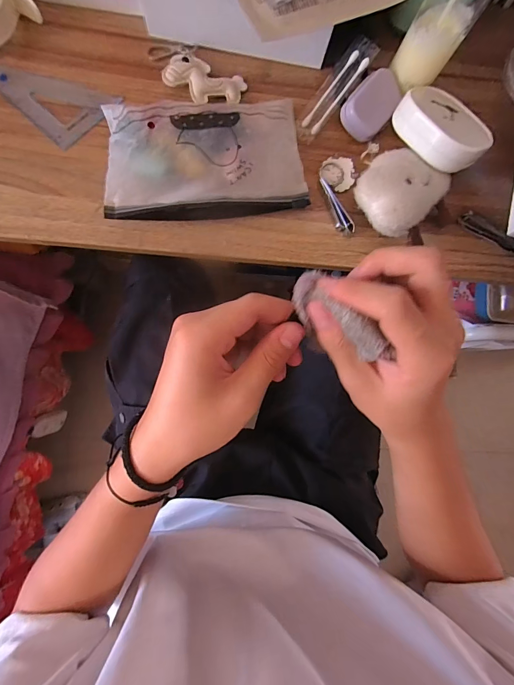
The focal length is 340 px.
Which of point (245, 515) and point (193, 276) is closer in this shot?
point (245, 515)

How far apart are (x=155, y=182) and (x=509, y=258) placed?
32.8 cm

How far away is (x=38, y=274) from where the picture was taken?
1.971 feet

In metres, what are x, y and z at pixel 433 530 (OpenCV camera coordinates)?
(0.153, 0.163, 0.291)

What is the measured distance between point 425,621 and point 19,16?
0.599 meters

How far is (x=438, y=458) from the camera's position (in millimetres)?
249

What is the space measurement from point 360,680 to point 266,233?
335 millimetres

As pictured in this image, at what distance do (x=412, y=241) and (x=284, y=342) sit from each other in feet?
0.558

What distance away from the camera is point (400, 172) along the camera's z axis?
0.907 feet

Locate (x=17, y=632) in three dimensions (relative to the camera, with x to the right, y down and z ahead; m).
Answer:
(-0.177, 0.216, 0.250)

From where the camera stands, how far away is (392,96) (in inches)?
12.08

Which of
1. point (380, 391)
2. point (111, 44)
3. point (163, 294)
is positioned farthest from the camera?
point (163, 294)

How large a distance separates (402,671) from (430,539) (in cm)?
10.3

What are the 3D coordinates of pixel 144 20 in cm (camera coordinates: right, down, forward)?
(-10.0, -28.7, 30.0)

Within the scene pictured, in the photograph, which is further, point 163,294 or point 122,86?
point 163,294

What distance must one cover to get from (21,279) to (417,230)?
61.5cm

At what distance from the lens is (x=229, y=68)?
0.315m

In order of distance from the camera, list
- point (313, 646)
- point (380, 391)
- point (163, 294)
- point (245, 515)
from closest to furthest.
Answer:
point (380, 391), point (313, 646), point (245, 515), point (163, 294)

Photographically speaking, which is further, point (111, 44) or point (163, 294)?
point (163, 294)

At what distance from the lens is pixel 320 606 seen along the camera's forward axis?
285 mm

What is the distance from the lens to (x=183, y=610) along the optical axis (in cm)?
26.7

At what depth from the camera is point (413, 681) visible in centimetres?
21.6

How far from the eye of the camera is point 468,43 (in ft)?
1.169
